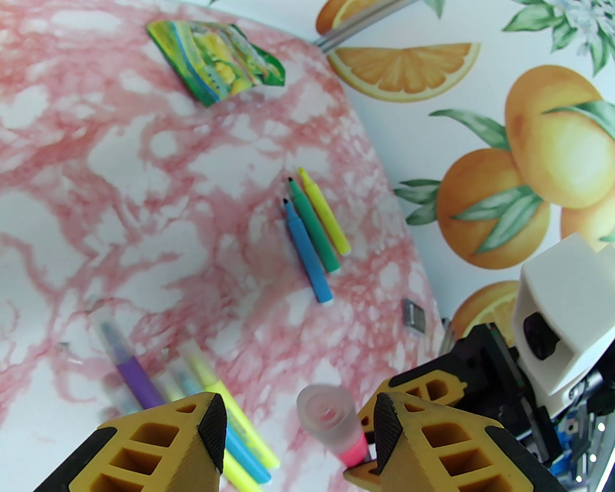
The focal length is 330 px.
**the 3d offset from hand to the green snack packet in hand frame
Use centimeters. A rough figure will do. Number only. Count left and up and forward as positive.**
(7, 13, 29)

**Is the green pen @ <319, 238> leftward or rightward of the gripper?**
right

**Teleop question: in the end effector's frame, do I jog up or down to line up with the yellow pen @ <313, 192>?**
down

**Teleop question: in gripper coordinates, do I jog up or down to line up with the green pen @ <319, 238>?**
down

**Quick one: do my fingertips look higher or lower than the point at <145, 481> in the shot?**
Higher.

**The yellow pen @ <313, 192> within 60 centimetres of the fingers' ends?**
Yes.

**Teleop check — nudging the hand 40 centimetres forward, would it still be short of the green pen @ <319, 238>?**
No.

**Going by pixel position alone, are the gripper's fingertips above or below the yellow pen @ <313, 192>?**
Below.

